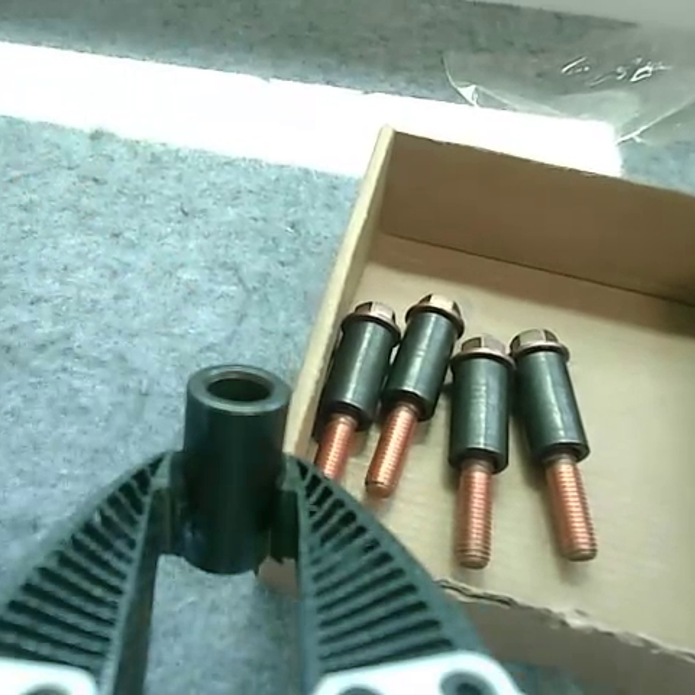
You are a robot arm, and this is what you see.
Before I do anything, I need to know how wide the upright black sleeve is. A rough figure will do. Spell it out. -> Seventeen millimetres
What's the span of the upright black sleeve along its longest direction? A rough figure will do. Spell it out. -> Thirty-eight millimetres
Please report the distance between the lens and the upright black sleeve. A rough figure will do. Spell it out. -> One hundred ten millimetres
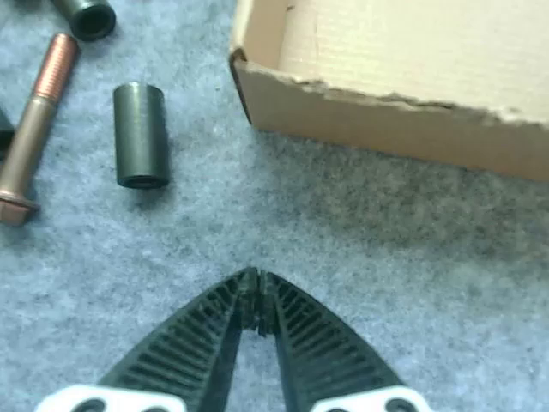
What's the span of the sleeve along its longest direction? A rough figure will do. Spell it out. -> Thirty-seven millimetres
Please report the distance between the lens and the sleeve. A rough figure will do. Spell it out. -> One hundred thirty-three millimetres
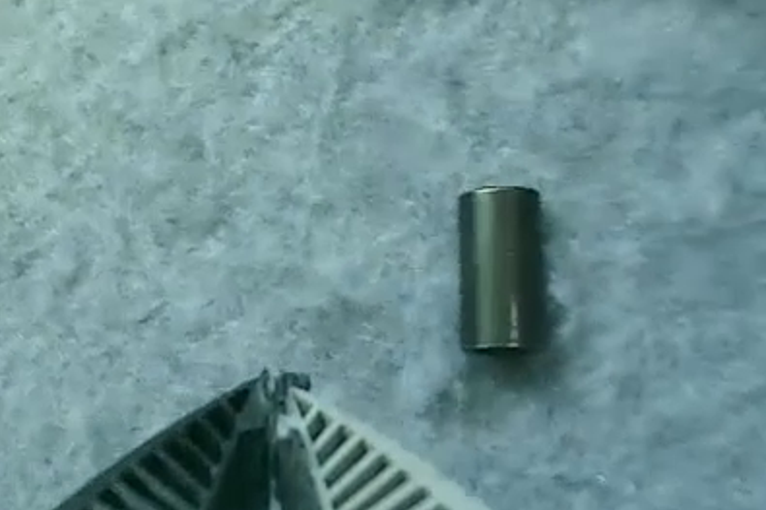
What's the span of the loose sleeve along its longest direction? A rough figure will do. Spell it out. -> Thirty-four millimetres
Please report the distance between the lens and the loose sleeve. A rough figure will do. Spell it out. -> One hundred eighty-four millimetres
